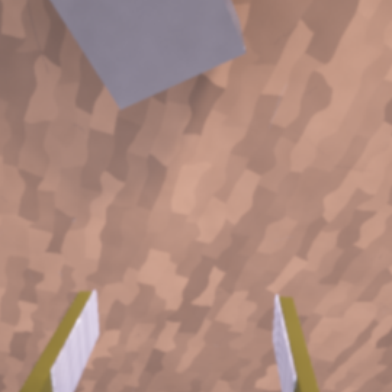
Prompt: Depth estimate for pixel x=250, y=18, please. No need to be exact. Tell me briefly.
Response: Maybe 21cm.

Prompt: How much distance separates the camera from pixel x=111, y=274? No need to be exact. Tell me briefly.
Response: Approximately 33cm.

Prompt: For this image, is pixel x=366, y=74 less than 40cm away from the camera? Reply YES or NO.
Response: YES.

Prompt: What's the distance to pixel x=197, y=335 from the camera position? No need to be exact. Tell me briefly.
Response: Around 37cm.

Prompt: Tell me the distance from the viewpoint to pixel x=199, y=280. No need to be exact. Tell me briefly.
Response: About 33cm from the camera.

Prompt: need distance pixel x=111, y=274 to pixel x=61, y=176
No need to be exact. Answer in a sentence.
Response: It's about 9cm.

